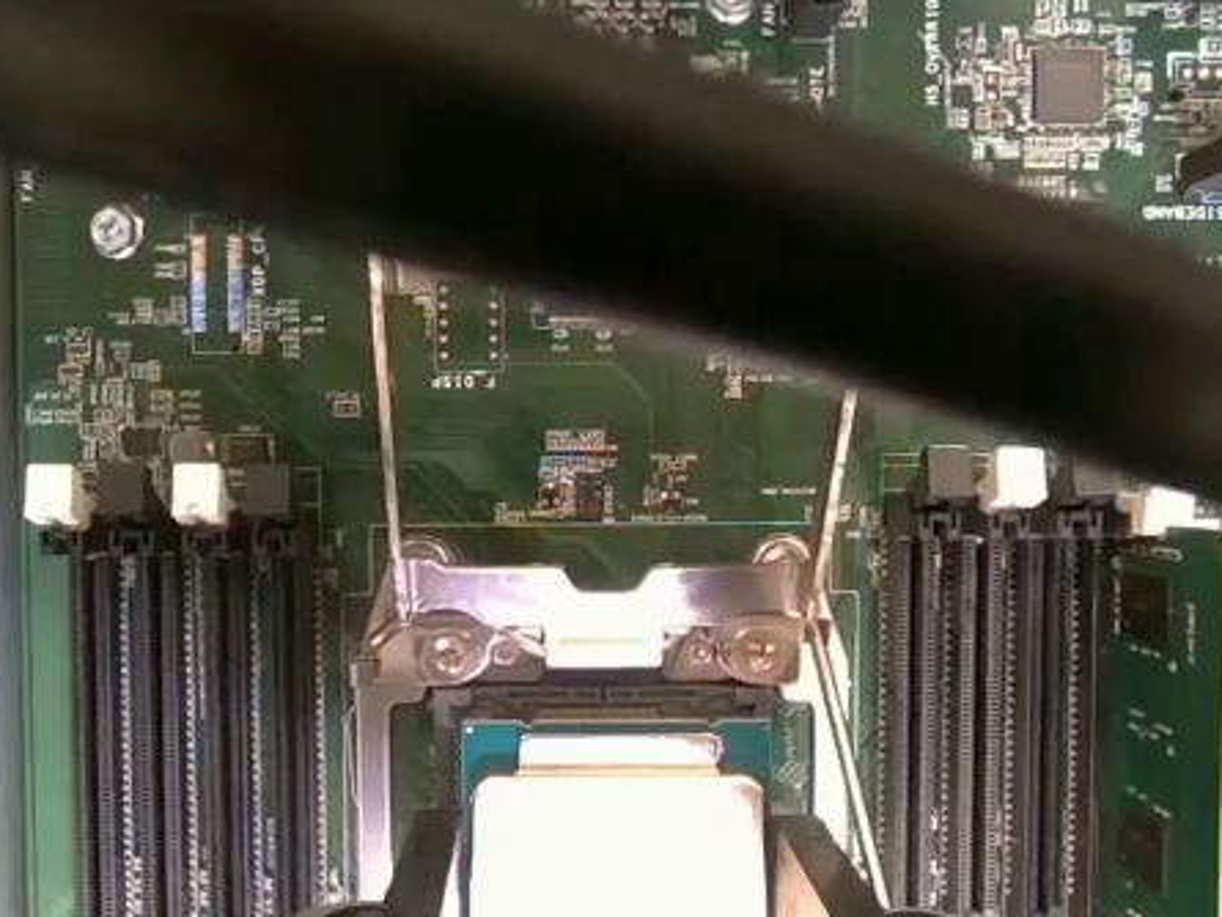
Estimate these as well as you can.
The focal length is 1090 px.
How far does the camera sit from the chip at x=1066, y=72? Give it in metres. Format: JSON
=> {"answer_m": 0.164}
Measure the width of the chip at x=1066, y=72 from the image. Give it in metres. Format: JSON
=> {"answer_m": 0.011}
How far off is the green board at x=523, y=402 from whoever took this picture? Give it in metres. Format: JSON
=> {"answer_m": 0.166}
